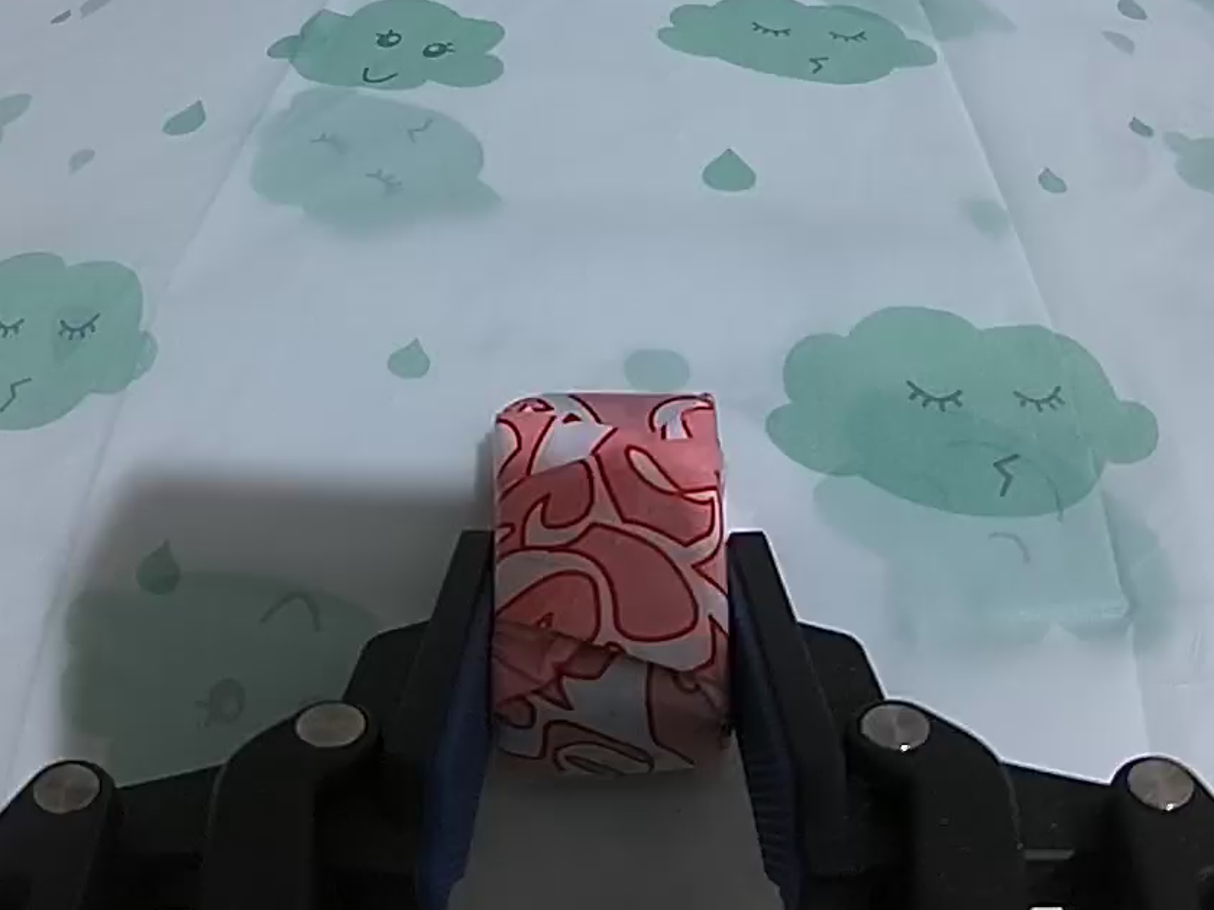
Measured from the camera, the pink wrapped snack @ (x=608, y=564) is 105 mm away.
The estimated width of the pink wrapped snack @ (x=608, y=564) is 28 mm.
